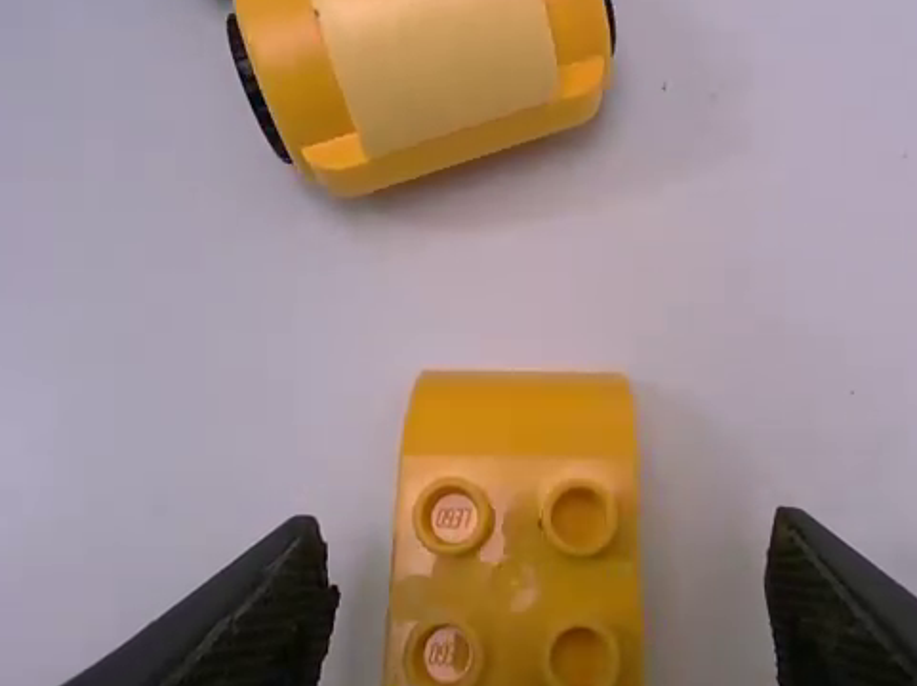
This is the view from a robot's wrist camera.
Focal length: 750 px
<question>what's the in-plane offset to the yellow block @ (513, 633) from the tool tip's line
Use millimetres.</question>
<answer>Left by 4 mm / down by 6 mm.</answer>
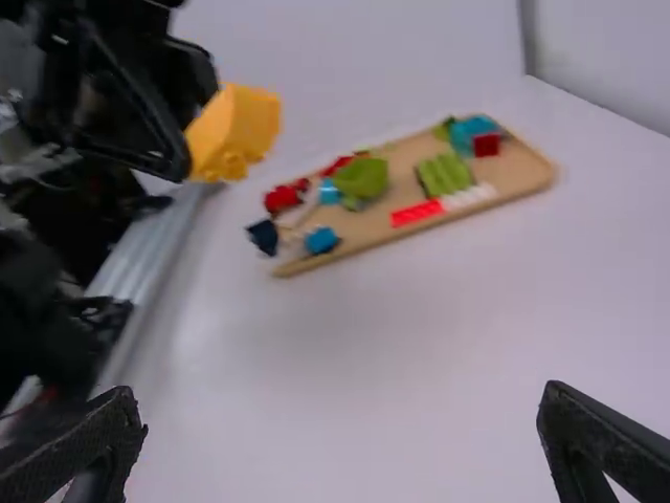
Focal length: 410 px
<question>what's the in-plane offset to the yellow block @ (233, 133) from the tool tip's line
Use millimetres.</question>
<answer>Left by 46 mm / up by 43 mm.</answer>
